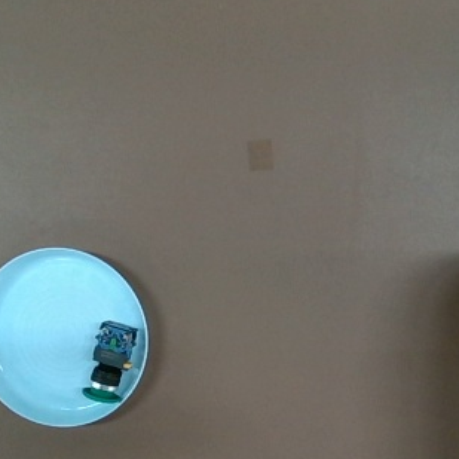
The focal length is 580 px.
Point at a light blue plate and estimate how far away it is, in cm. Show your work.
Pixel: (43, 305)
Edge pixels: (60, 248), (60, 425)
Size in the image = 425 - 248 = 177 px
Physical size ≈ 18.3 cm
Depth = focal length · physical size / size in the image = 580 · 18.3 / 177 = 60.0 cm
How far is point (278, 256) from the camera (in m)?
0.575
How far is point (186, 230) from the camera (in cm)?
58.0
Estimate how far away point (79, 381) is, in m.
0.602
